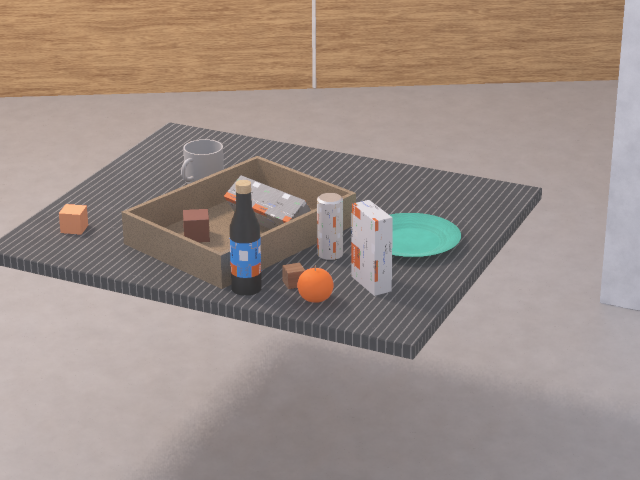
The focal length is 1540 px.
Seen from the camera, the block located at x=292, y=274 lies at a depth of 3.1 m.
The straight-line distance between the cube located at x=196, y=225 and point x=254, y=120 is 2.3 m.
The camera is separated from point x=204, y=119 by 5.5 m.
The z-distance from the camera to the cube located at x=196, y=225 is 3.2 m.
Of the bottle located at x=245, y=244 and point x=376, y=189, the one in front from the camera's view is the bottle located at x=245, y=244.
